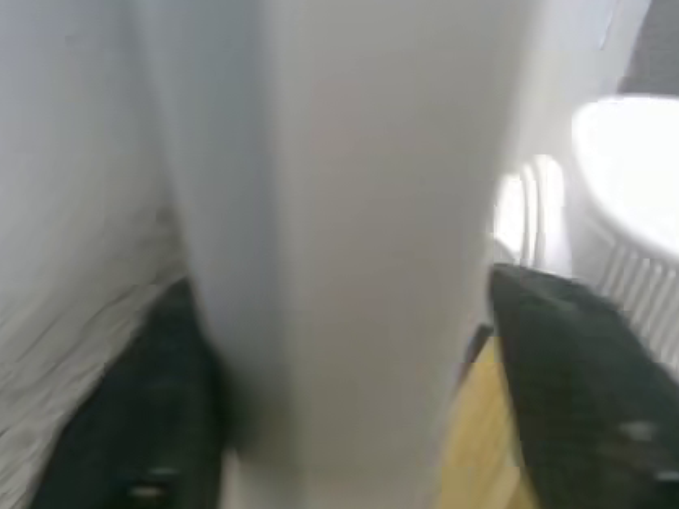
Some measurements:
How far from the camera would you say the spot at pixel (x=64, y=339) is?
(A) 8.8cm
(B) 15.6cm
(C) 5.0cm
(A) 8.8cm
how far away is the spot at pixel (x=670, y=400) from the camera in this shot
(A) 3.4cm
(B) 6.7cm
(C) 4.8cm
(B) 6.7cm
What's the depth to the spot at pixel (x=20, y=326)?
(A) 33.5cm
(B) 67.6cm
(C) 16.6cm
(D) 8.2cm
(D) 8.2cm
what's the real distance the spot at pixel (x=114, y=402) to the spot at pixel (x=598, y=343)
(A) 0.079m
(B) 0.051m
(B) 0.051m
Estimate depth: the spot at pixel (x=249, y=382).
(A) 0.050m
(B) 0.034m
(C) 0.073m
(C) 0.073m
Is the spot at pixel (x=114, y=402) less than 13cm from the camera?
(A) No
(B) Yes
(B) Yes
